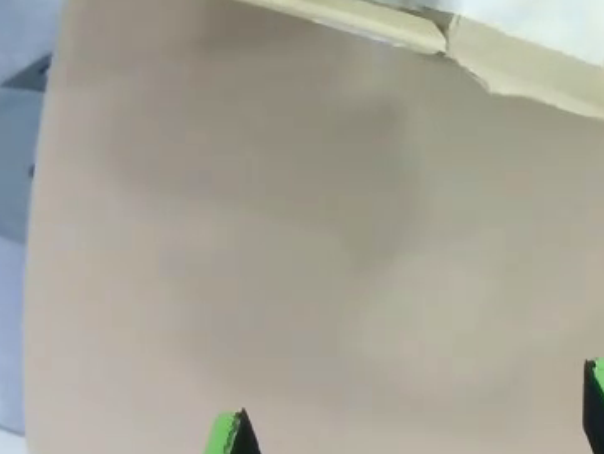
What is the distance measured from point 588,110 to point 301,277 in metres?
0.240

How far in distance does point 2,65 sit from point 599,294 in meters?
1.349

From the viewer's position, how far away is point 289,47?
15.76 inches

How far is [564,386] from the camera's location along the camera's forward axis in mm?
503

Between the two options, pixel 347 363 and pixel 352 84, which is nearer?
pixel 352 84

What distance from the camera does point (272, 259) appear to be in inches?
17.85

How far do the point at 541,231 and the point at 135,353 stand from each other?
340mm

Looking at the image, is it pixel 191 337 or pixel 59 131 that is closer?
pixel 59 131

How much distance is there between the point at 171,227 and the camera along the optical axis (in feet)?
1.456

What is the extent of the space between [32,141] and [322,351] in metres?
0.673

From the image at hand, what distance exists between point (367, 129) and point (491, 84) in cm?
14.8

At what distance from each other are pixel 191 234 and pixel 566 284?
0.303 m

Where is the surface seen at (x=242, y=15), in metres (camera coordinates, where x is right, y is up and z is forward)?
(-0.042, 0.142, 0.393)

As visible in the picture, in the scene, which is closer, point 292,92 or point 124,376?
point 292,92

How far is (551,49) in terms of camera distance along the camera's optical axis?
1.061 ft

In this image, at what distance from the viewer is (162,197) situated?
0.436 metres

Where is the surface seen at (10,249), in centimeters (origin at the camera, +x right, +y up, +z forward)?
(-76.3, -6.2, 146.5)

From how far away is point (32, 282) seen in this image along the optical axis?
1.506 ft

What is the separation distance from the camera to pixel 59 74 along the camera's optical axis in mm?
405

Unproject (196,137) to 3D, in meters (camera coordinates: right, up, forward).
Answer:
(-0.075, 0.062, 0.421)

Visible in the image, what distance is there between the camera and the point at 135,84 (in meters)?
0.408

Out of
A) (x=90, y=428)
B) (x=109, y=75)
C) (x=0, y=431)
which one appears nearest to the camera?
(x=109, y=75)

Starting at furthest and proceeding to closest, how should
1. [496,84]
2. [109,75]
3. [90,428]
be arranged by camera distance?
[90,428], [109,75], [496,84]
